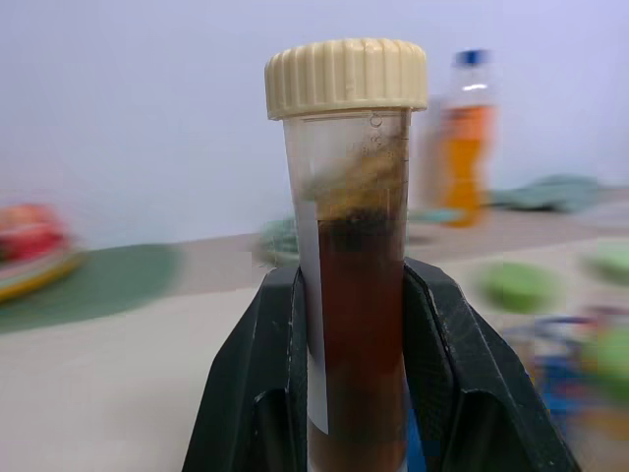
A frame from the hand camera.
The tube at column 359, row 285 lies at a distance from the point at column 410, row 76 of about 0.042 m.
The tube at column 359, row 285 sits 0.080 m from the camera.
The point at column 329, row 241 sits 0.079 m from the camera.
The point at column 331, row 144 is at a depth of 0.075 m.
